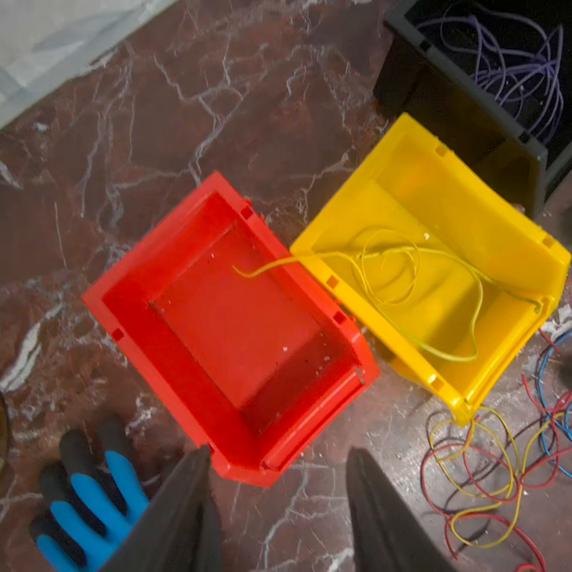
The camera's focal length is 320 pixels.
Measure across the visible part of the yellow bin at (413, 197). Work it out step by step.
Actual size ≈ 12.2 cm
Edges: (377, 335), (497, 195)
Size in pixels = √((497 - 377)² + (335 - 195)²) = 184 px
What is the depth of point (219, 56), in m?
0.31
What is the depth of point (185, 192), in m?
0.29
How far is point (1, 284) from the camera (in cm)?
28.9
